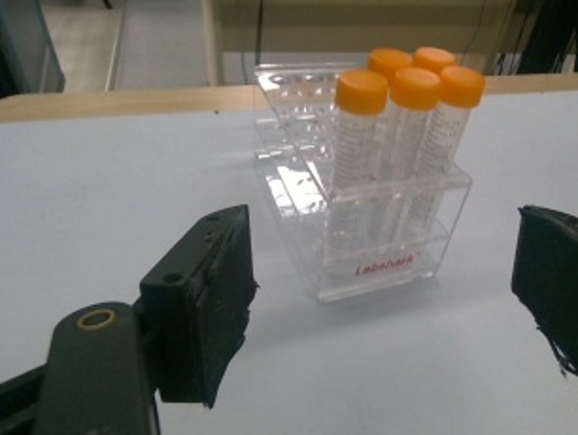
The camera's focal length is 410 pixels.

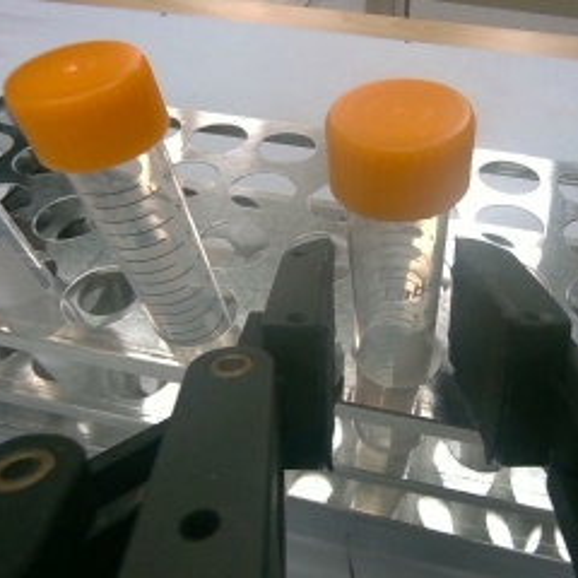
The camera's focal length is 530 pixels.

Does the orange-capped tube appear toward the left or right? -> Right
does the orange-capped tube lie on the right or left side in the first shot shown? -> Right
